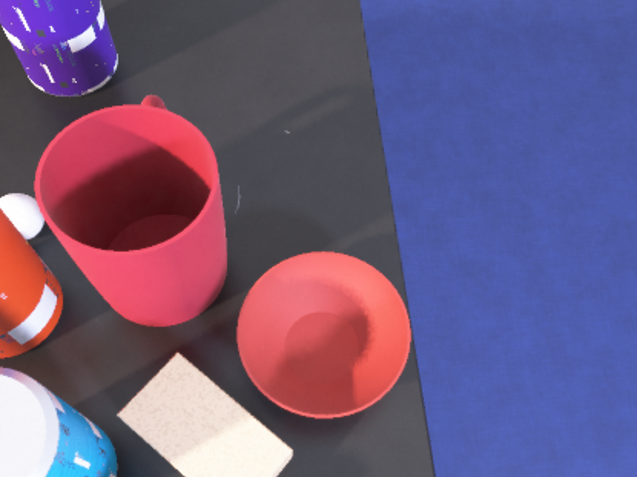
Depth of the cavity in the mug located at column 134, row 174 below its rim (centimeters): 12
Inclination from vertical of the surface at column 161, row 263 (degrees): 0
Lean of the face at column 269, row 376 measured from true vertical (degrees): 38
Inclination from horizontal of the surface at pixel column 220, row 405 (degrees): 0
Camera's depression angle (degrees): 64
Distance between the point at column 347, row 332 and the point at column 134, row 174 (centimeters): 17
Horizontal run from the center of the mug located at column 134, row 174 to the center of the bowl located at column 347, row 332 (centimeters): 12
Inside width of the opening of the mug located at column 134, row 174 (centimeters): 8
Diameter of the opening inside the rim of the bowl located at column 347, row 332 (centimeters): 10
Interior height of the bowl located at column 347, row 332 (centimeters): 3
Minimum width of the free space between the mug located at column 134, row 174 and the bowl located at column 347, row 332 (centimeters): 2
